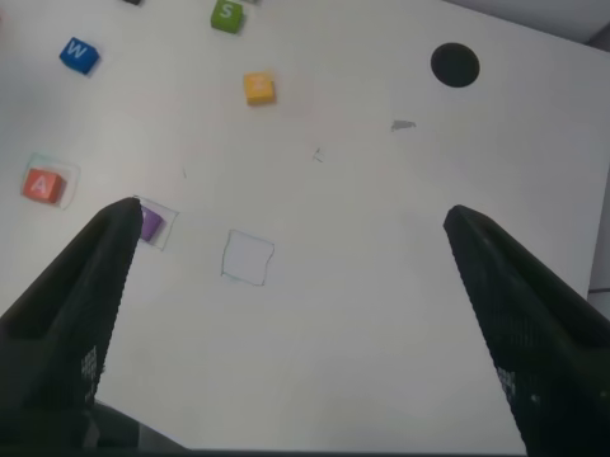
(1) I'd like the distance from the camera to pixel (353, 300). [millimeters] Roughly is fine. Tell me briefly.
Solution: About 440 millimeters.
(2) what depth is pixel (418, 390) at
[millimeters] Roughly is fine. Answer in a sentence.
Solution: I'd say 430 millimeters.
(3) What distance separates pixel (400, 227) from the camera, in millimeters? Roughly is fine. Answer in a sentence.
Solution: It's about 463 millimeters away.
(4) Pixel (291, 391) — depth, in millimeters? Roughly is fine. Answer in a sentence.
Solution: It's 412 millimeters away.
